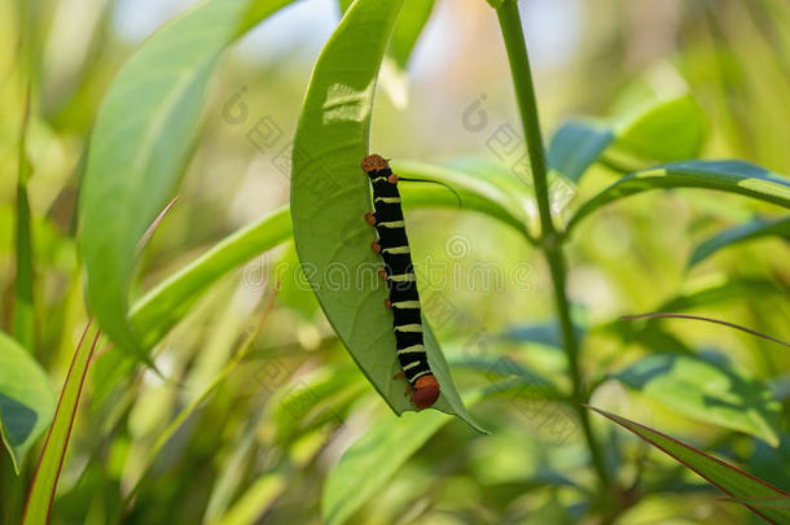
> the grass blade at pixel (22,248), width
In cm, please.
0.8
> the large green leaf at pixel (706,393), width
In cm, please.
3.4
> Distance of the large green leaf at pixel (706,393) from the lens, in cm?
48.7
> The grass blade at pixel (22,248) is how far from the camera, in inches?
19.4
